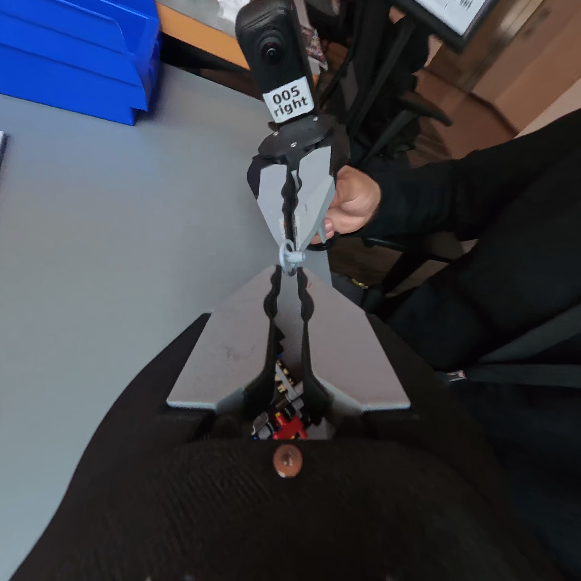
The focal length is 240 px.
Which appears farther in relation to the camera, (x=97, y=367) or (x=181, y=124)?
(x=181, y=124)

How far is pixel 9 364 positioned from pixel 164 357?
0.544 ft

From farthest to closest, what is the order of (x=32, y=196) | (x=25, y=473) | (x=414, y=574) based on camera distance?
(x=32, y=196) → (x=25, y=473) → (x=414, y=574)

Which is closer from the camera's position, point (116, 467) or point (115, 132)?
point (116, 467)

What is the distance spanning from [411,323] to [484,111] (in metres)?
5.633

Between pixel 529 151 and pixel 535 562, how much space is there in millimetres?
389

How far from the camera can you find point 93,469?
0.170ft

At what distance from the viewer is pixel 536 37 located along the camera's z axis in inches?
140.03

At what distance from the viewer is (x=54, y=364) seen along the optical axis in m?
0.166

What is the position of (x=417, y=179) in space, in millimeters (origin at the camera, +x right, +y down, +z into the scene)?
(183, -160, 351)

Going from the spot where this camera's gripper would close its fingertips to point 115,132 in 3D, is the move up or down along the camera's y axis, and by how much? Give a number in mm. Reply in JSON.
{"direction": "up", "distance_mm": 174}

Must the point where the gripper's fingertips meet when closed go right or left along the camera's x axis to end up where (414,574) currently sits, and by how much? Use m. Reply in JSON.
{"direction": "right", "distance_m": 0.019}

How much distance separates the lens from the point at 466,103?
3953 mm

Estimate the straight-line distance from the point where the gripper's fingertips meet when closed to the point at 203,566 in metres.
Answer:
0.129

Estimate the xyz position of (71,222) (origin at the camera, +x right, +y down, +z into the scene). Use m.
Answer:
(-0.196, -0.061, 0.219)

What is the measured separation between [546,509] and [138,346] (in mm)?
321

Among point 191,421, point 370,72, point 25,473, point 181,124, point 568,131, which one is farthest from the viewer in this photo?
point 370,72

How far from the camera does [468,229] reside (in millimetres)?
369

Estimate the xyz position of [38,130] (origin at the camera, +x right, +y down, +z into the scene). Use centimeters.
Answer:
(-26.3, -16.7, 25.5)

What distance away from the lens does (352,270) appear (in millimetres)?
1323

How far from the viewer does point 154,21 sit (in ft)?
1.143

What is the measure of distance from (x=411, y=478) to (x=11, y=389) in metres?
0.226

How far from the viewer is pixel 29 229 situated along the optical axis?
203 mm

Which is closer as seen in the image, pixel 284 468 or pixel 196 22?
pixel 284 468

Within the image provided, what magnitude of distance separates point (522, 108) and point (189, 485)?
5628mm

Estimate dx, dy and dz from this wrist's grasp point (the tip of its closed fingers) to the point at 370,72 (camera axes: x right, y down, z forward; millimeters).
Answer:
(270, -723, 674)

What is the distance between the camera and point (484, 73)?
3.925 m
